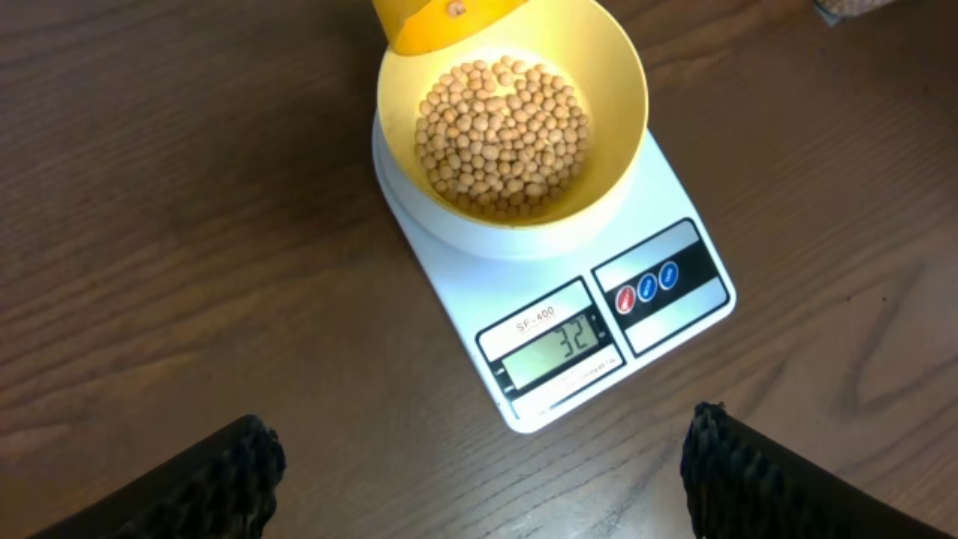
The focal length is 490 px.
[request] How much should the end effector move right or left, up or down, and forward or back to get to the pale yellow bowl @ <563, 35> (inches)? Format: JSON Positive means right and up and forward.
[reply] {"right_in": 1.6, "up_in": 2.8, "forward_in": 7.6}
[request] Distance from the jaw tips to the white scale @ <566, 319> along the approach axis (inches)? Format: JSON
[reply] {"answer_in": 6.1}
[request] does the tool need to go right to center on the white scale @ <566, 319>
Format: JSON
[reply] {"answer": true}
